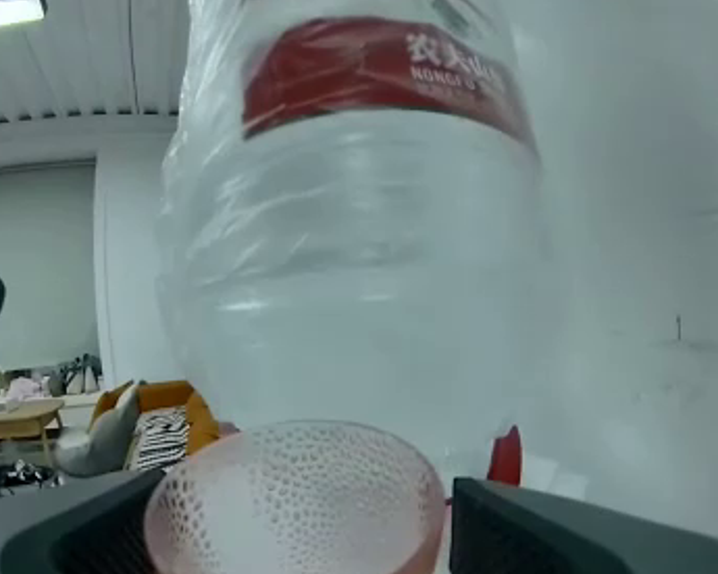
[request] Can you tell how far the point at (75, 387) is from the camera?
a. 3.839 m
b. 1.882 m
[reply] b.
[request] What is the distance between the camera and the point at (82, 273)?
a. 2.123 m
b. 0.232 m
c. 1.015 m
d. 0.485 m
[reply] a.
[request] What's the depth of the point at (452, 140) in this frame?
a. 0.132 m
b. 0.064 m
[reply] a.
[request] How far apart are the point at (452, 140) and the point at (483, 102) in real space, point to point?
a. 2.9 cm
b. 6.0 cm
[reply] a.
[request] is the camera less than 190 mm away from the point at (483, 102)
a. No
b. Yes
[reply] b.
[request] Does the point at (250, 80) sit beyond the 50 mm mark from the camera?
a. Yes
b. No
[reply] a.
